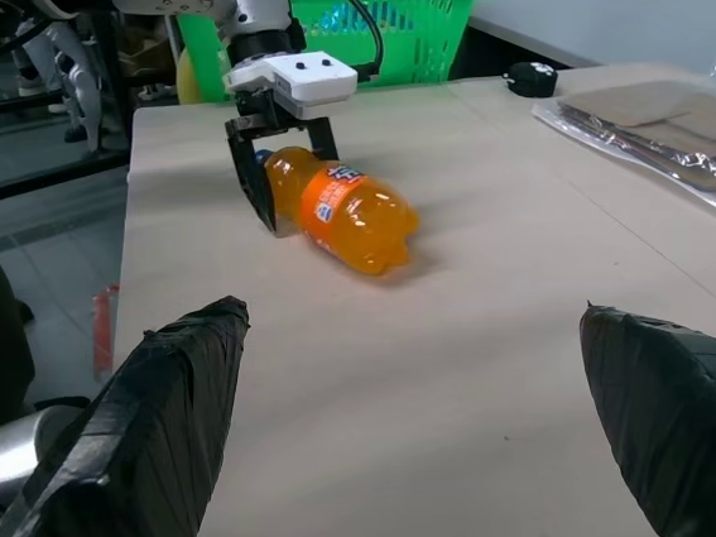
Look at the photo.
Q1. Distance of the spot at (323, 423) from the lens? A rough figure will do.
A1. Its depth is about 10 in.

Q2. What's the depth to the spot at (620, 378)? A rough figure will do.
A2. The spot at (620, 378) sits about 3 in away.

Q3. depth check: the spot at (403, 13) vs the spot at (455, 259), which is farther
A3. I think the spot at (403, 13).

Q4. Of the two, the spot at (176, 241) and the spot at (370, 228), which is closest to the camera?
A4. That's the spot at (370, 228).

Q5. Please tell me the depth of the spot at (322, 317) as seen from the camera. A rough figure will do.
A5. 12 in or so.

